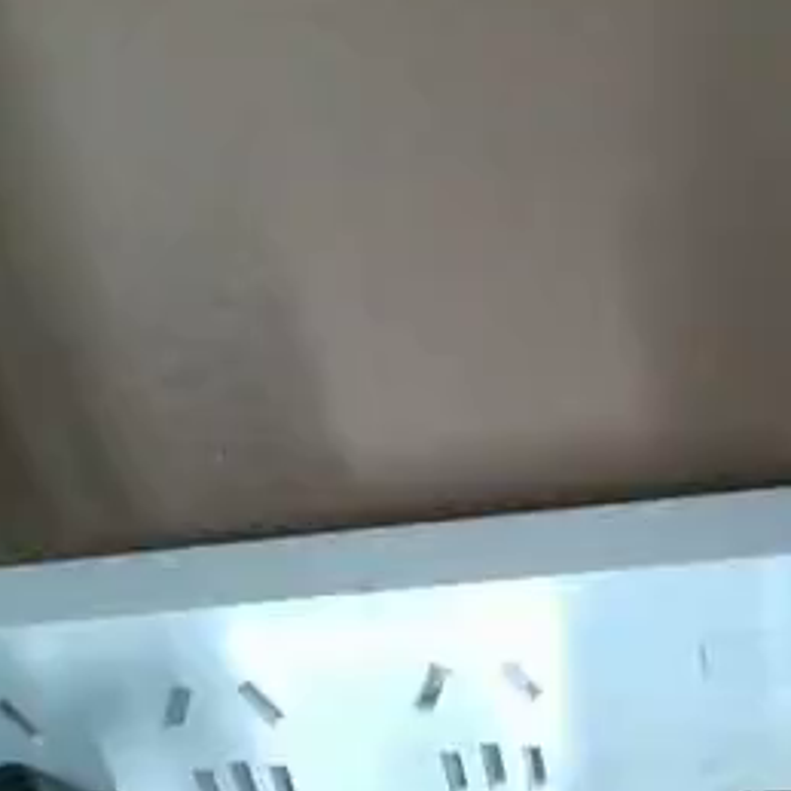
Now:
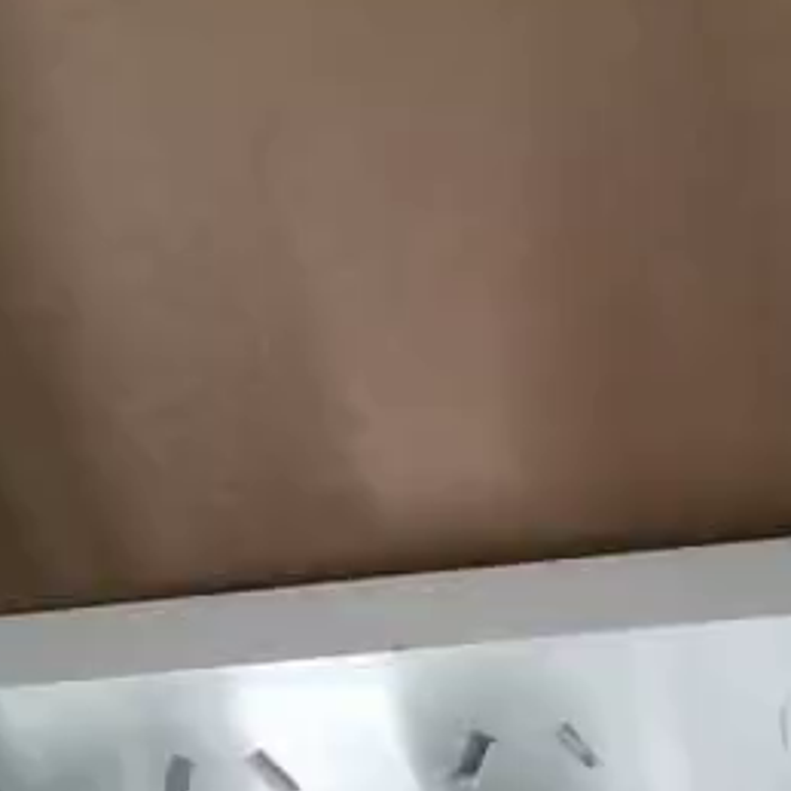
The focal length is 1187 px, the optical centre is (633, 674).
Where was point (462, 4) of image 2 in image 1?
[415, 20]
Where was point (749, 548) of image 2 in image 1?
[681, 503]
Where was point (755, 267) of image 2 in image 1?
[682, 252]
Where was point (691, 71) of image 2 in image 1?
[619, 78]
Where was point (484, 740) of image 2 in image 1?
[442, 672]
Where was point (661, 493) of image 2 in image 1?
[604, 454]
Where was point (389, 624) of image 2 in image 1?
[359, 571]
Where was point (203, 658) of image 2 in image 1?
[197, 600]
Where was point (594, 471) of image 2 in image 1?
[543, 435]
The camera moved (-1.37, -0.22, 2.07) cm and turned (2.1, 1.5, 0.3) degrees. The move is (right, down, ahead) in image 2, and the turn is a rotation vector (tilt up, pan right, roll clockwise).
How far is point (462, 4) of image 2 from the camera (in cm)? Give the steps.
In image 1: (415, 20)
Lens distortion: small
Without the rotation = (415, 20) rotated by (-2.1, -1.5, -0.3) degrees = (384, 74)
Parallax in x = 384 - 462 = -78 px
Pixels from centre = 384 - 633 = -249 px
Depth = (focal length * move right - pixels from centre * move ahead) / parallax = (1187 * (-1.37) - (-249) * 2.07) / (-78) = (-1626.19 - (-515.43)) / (-78) = -1110.76 / (-78) = 14.2 cm
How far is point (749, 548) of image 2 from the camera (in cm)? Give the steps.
In image 1: (681, 503)
Lens distortion: small
Without the rotation = (681, 503) rotated by (-2.1, -1.5, -0.3) degrees = (649, 547)
Parallax in x = 649 - 749 = -100 px
Pixels from centre = 649 - 633 = 16 px
Depth = (focal length * move right - pixels from centre * move ahead) / parallax = (1187 * (-1.37) - 16 * 2.07) / (-100) = (-1626.19 - 33.12) / (-100) = -1659.31 / (-100) = 16.6 cm
